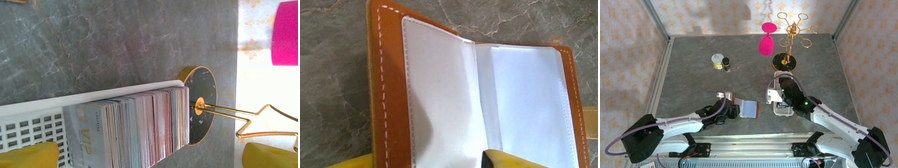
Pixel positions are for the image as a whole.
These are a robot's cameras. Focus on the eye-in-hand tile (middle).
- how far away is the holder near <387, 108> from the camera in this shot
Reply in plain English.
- The scene depth at the holder near <387, 108> is 8 cm.
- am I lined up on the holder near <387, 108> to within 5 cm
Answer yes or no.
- yes
